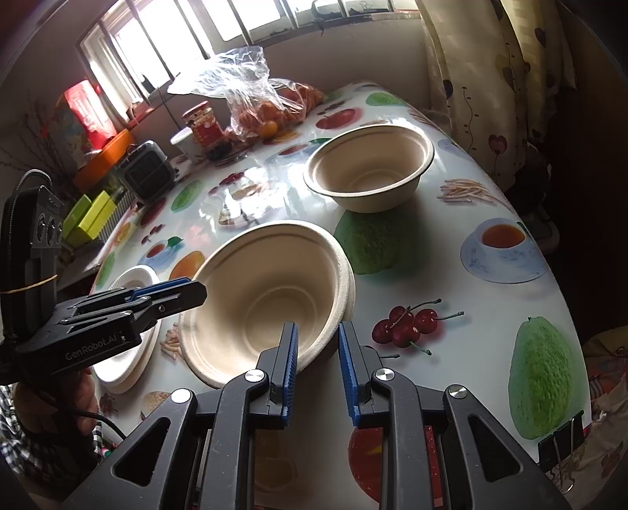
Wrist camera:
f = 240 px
How far into the scene is the point at x=289, y=250, counting from the camera? (in cm)

18.9 centimetres.

How far is the point at x=196, y=192 from me, looking through this camera? (in cm)

40.6 centimetres.

At what distance from the camera does the point at x=498, y=332 appear? (in cm)

12.8 centimetres.

